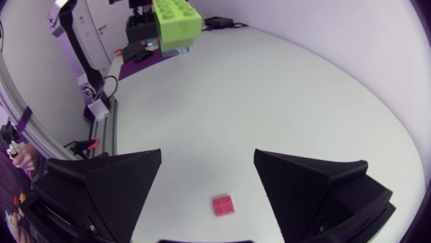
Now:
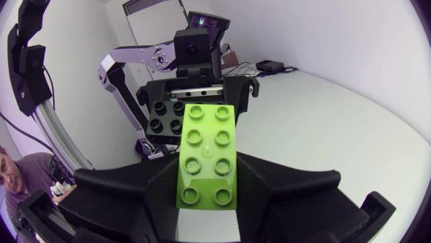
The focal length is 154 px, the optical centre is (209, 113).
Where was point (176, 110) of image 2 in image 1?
moved
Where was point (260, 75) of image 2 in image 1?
[207, 30]
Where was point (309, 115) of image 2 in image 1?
[254, 63]
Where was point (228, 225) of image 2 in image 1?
[169, 170]
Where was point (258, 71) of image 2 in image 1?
[206, 26]
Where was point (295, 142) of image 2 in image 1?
[238, 85]
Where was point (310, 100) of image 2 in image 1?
[256, 51]
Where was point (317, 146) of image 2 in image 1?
[262, 89]
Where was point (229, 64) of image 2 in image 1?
hidden
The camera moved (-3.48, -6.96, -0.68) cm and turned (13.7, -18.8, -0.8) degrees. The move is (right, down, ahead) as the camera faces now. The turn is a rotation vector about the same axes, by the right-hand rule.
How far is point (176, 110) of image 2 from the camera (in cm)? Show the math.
In image 1: it moved, so can't triangulate
Depth by eye ≈ 12.1 cm
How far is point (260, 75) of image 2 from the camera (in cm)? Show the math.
In image 1: (207, 30)
Lens distortion: too large to triangulate
Depth by eye ≈ 105.2 cm
